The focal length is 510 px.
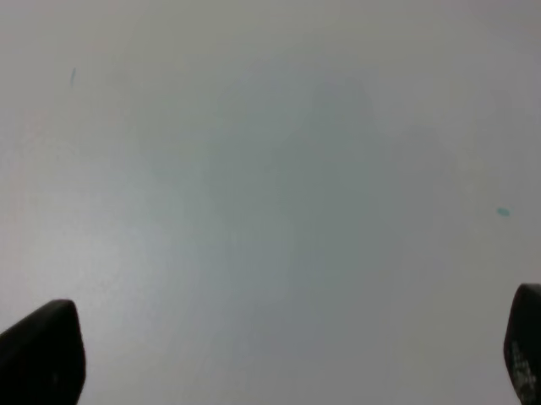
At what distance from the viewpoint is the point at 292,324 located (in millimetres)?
354

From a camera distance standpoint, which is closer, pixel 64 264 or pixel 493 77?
pixel 64 264

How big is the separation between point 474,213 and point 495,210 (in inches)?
0.70

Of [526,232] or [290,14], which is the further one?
[290,14]

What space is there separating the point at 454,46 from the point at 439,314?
26.3 centimetres

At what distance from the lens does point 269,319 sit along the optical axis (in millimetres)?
355

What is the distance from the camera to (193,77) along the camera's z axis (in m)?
0.448

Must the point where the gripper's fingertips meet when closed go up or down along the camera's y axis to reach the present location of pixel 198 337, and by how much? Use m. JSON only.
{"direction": "down", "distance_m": 0.059}

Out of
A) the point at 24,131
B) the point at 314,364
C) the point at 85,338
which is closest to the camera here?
the point at 85,338

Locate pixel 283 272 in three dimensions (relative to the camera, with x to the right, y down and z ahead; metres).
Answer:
(0.006, 0.048, 0.372)

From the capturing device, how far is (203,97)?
439mm

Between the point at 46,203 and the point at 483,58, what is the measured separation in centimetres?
40.3

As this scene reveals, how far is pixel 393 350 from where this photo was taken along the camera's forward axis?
0.350 metres

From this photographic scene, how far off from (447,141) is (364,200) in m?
0.096

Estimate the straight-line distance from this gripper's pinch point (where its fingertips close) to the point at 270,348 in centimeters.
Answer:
23.2

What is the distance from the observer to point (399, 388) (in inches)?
13.33

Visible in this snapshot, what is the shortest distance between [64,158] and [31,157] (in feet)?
0.082

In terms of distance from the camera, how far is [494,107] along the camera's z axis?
0.458 metres

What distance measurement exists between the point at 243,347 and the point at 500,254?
205 millimetres

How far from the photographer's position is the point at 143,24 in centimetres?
47.0

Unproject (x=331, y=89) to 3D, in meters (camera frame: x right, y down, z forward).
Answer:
(0.050, -0.103, 0.453)

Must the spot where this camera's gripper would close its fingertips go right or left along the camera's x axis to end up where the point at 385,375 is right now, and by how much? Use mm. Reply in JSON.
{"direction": "right", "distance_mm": 70}

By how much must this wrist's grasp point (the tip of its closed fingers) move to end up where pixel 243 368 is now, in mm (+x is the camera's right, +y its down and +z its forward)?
(-24, 77, 215)

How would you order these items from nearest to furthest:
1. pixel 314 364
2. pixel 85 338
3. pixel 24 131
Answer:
pixel 85 338, pixel 314 364, pixel 24 131

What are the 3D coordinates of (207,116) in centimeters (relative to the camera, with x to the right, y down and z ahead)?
(-5.7, -7.5, 43.1)

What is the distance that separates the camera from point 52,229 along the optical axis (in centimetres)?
37.7
